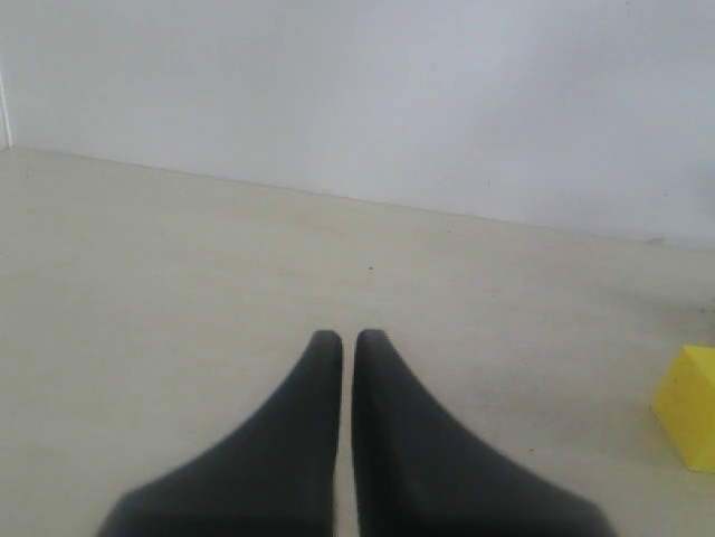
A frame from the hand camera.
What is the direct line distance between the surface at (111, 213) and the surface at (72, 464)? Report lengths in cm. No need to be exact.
33 cm

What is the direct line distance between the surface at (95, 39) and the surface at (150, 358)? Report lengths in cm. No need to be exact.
40 cm

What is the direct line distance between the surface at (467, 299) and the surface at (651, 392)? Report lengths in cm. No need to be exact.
17 cm

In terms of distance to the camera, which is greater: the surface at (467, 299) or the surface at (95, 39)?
the surface at (95, 39)

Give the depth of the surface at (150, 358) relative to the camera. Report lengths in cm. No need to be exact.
40 cm

